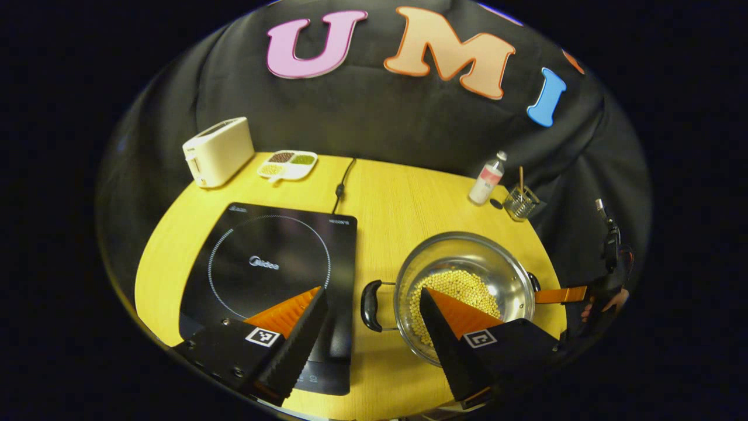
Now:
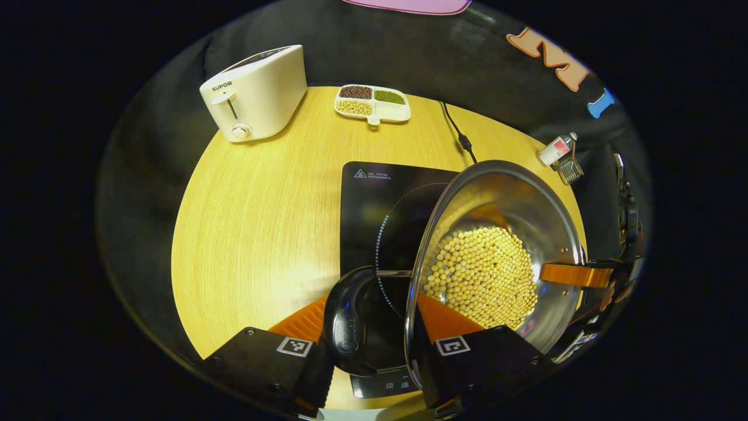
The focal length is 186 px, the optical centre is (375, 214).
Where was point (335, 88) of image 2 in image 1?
[270, 153]
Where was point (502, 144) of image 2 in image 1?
[409, 189]
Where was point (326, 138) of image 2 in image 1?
[244, 191]
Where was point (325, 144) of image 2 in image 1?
[241, 194]
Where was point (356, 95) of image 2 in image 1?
[279, 160]
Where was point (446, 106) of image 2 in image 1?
[357, 162]
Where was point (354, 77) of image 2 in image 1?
[284, 146]
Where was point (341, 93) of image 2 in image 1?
[270, 159]
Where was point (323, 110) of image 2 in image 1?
[254, 170]
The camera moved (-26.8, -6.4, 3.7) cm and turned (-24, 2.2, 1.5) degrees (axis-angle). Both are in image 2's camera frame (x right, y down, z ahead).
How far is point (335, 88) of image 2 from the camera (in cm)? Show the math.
In image 1: (270, 153)
Lens distortion: too large to triangulate
Depth ~ 34.2 cm
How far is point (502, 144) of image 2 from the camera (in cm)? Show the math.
In image 1: (409, 189)
Lens distortion: too large to triangulate
Depth ~ 38.3 cm
